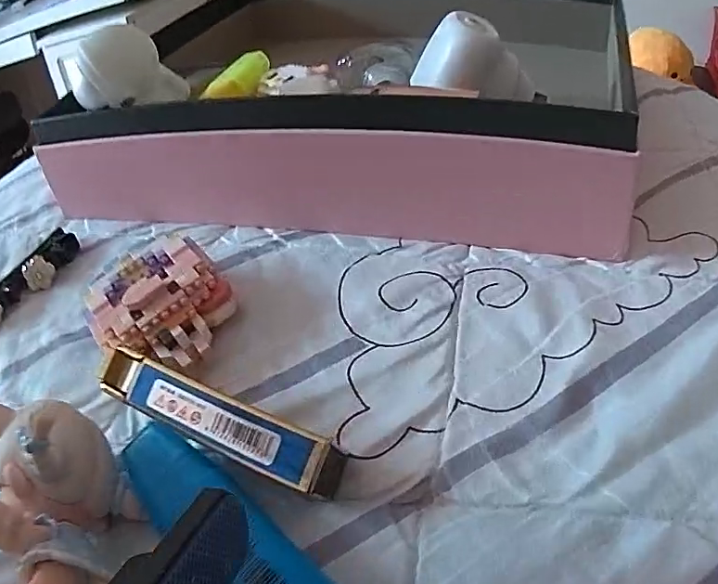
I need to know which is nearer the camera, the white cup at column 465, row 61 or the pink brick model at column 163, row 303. The pink brick model
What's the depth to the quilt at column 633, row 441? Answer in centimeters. Approx. 13.8 cm
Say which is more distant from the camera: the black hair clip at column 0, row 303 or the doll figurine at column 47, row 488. The black hair clip
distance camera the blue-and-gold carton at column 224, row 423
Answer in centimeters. Approx. 14.6 cm
